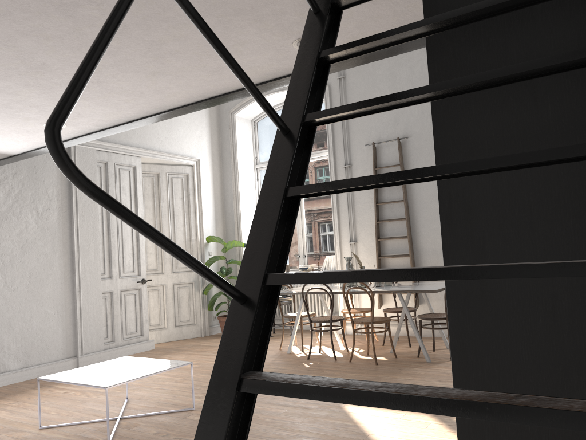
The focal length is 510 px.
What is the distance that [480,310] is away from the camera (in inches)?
63.9

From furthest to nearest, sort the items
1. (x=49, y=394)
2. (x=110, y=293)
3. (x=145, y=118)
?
(x=110, y=293) > (x=49, y=394) > (x=145, y=118)

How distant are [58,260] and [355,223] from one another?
4072 mm

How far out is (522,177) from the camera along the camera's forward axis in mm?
1562

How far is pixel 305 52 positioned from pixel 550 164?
813mm

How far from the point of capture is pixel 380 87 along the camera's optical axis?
7407 mm

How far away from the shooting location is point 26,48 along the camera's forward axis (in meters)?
2.82

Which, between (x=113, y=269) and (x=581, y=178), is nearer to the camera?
(x=581, y=178)

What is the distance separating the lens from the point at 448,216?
66.2 inches

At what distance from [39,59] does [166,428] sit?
2670mm

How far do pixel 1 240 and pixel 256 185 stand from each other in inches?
175

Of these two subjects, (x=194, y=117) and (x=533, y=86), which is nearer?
(x=533, y=86)

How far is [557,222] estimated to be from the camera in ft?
4.95

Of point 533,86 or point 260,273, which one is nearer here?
point 260,273

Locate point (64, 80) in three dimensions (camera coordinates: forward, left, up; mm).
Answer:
(3329, 1496, 943)

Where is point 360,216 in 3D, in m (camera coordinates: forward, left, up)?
(7.54, -1.01, 0.11)

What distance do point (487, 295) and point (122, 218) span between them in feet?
3.88

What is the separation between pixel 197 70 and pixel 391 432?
2.72 metres

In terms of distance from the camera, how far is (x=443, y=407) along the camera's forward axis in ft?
2.79

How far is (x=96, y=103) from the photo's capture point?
383 centimetres

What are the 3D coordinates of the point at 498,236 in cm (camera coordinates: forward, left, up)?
(160, -65, -4)

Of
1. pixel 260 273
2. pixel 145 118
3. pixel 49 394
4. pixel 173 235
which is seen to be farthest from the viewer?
pixel 173 235

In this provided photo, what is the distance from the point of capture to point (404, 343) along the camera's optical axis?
6.57 meters
